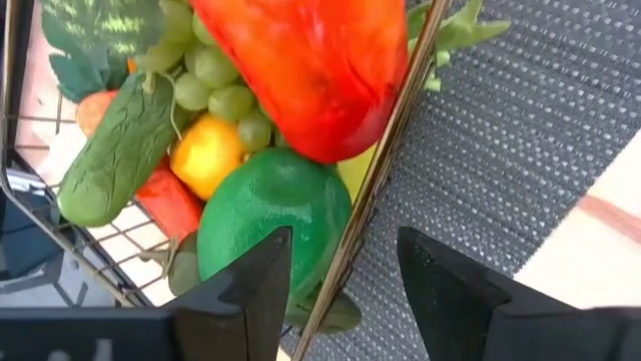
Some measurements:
Q: Compare the depth of the surface at (x=394, y=21) and the surface at (x=287, y=156). Which is farther?
A: The surface at (x=287, y=156).
Q: Compare the depth of the surface at (x=153, y=195) and the surface at (x=381, y=56). Which is farther?
A: The surface at (x=153, y=195).
Q: Compare the depth of the surface at (x=405, y=311) and the surface at (x=265, y=265). Which is farther?
A: The surface at (x=405, y=311).
Q: Using depth, how far is the surface at (x=287, y=156) from the surface at (x=405, y=311)?
A: 16.4 cm.
Q: So how far is the surface at (x=153, y=195) from the surface at (x=265, y=265)?
A: 14.4 cm.
Q: How far away from the viewer does the surface at (x=438, y=93) sit?
A: 21.4 cm.
Q: How far are the surface at (x=394, y=21) and the surface at (x=381, y=56) from each other?
A: 1.1 cm.
